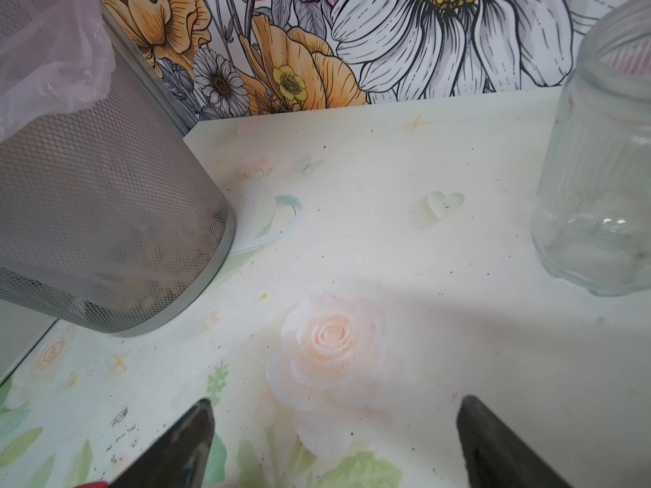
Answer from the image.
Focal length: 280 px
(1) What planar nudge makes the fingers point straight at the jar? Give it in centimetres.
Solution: Right 13.1 centimetres; up 4.9 centimetres.
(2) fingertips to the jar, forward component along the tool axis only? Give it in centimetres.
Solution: 5.5 centimetres.
